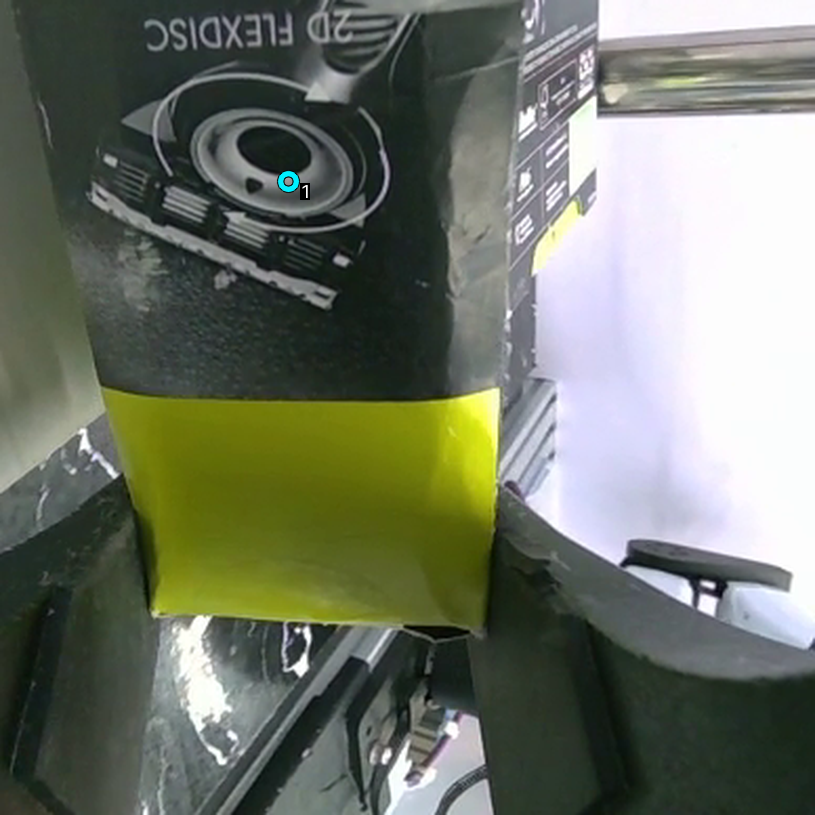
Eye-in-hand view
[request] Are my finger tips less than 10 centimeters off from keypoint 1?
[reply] yes
